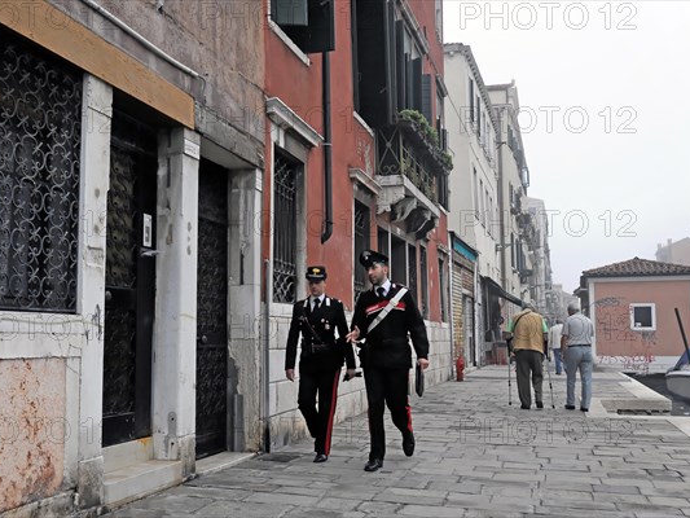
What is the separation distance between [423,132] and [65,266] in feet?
31.8

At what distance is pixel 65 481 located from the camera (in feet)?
14.4

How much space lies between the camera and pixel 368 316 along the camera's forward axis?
6.69 meters

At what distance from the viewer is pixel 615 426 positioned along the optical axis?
9.52 metres

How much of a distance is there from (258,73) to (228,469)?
377 centimetres

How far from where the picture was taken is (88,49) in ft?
15.4

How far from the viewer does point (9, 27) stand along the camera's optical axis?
4.06 metres

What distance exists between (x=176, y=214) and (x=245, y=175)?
1482mm

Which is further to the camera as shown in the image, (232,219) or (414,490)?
(232,219)

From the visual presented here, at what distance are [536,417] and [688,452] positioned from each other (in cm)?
315

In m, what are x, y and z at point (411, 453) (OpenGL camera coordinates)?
(0.61, -1.81, -6.98)

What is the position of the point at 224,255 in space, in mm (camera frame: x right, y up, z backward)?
(-1156, 31, -7186)

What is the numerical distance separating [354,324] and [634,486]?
263 cm

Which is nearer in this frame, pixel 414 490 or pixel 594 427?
pixel 414 490

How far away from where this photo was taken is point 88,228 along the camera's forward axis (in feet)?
15.4

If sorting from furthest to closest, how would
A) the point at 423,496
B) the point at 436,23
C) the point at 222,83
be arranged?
the point at 436,23 > the point at 222,83 > the point at 423,496

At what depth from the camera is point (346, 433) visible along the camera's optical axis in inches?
341

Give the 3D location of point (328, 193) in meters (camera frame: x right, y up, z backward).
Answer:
(-0.20, 0.79, -9.02)

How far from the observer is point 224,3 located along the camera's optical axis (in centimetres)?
672

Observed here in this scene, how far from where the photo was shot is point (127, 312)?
556 centimetres

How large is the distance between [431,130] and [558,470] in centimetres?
866

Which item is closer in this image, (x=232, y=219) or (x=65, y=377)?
(x=65, y=377)

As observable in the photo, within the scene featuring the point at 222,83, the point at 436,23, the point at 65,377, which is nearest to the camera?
the point at 65,377
